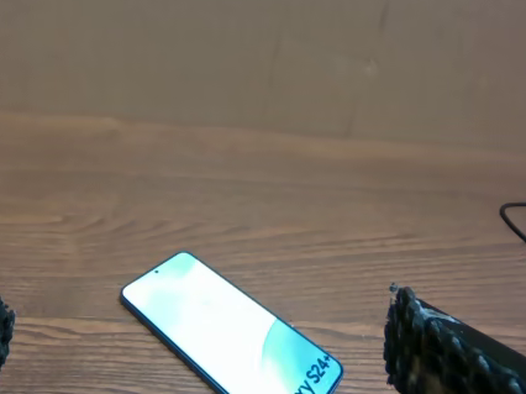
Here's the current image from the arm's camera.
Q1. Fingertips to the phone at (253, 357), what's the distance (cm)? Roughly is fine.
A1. The phone at (253, 357) is 20 cm away.

